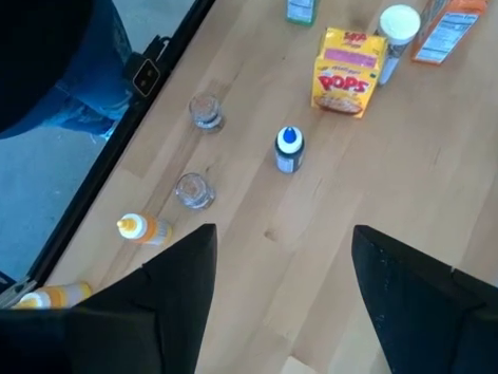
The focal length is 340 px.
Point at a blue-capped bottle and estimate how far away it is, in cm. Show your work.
Pixel: (289, 145)
Endpoints: (275, 149), (303, 149)
Size in pixels = 303 - 275 = 28 px
Actual size ≈ 3.1 cm
Distance from the camera = focal length · actual size / size in pixels = 340 · 3.1 / 28 = 37.6 cm
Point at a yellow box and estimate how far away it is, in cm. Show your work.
Pixel: (349, 60)
Endpoints: (314, 63), (377, 79)
Size in pixels = √((377 - 314)² + (79 - 63)²) = 65 px
Actual size ≈ 7.1 cm
Distance from the camera = focal length · actual size / size in pixels = 340 · 7.1 / 65 = 37.1 cm
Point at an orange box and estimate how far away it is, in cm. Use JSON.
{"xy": [453, 11], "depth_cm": 38.3}
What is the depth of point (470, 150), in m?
0.45
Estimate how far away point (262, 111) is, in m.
0.49
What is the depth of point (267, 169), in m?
0.47
